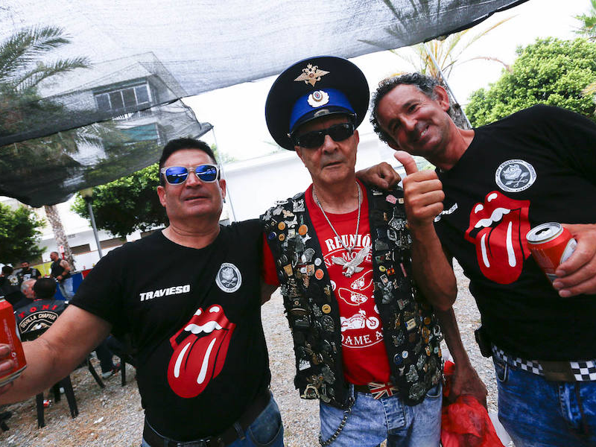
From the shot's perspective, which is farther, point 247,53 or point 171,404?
point 247,53

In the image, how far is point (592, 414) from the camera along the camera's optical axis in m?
1.39

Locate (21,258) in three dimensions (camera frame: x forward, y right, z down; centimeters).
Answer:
(2119, -1911, 239)

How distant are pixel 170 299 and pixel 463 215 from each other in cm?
166

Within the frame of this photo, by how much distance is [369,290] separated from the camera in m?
1.58

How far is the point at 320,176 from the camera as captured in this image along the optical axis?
5.47 ft

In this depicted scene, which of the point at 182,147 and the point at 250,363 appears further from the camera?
the point at 182,147

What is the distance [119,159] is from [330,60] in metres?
4.82

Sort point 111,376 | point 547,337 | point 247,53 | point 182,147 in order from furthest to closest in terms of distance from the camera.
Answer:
point 111,376
point 247,53
point 182,147
point 547,337

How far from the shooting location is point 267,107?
1.89m

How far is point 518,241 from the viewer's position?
4.97 feet

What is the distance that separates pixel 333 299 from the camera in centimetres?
156

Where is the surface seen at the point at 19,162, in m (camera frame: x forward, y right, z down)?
(4.10, -3.72, -0.82)

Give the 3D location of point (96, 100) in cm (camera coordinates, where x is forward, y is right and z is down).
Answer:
(338, -222, -136)

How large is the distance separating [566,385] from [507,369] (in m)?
0.27

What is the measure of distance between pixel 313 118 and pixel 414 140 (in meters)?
0.64

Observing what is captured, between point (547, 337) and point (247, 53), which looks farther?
point (247, 53)

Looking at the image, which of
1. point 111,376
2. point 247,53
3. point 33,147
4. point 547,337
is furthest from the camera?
point 111,376

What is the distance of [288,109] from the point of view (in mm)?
1903

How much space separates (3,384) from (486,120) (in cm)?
1820

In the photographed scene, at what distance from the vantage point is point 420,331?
1630mm

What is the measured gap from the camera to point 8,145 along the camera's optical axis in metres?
3.72

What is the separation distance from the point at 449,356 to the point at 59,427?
5.34 meters
